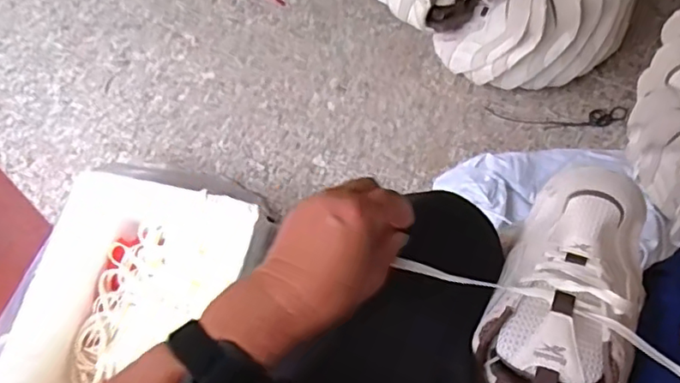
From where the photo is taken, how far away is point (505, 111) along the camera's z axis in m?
0.99

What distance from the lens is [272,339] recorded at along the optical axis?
338mm

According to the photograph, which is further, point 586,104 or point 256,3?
point 256,3

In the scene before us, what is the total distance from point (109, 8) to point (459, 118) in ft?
2.17

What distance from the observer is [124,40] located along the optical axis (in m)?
1.12

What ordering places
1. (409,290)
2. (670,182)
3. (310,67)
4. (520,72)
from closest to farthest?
1. (409,290)
2. (670,182)
3. (520,72)
4. (310,67)

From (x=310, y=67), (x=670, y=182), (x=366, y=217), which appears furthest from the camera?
(x=310, y=67)

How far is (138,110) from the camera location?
106.0 cm

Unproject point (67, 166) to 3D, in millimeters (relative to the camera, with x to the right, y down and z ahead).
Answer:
(-444, -35, 1032)

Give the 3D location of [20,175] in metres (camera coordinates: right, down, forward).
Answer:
(-0.518, -0.020, 1.031)

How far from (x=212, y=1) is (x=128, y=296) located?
1.863 feet

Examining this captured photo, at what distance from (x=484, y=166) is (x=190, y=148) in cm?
49.4

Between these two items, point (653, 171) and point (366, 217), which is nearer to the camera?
point (366, 217)

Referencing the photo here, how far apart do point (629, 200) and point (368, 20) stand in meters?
0.74

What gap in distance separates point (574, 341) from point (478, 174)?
0.55 meters

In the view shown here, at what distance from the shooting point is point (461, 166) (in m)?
0.94

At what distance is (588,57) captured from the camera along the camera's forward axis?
36.03 inches

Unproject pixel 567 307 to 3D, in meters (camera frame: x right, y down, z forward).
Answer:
(0.163, 0.083, 0.397)

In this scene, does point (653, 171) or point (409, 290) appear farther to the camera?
point (653, 171)

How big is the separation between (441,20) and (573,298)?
0.61 metres

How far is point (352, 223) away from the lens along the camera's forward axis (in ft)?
1.18

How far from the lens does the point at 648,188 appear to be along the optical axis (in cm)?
83.8

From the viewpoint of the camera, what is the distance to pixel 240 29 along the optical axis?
1.11 metres
